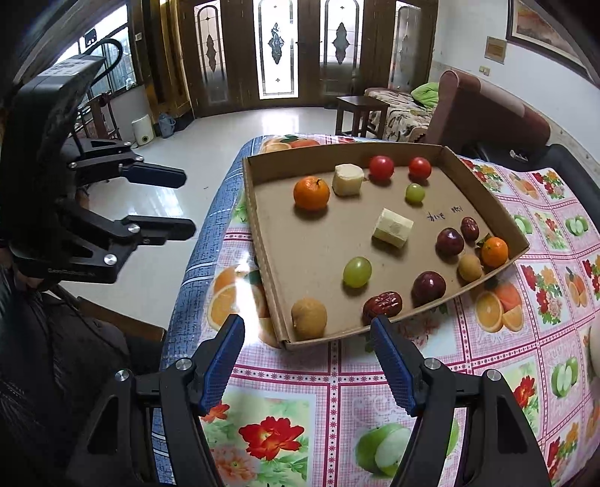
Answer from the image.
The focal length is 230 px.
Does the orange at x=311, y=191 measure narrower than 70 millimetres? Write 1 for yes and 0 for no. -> 1
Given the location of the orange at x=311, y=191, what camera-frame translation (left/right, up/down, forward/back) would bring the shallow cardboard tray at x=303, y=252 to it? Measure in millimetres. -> right 8 millimetres, up 58 millimetres, forward 7 millimetres
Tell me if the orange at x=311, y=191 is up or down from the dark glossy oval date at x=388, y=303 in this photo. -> up
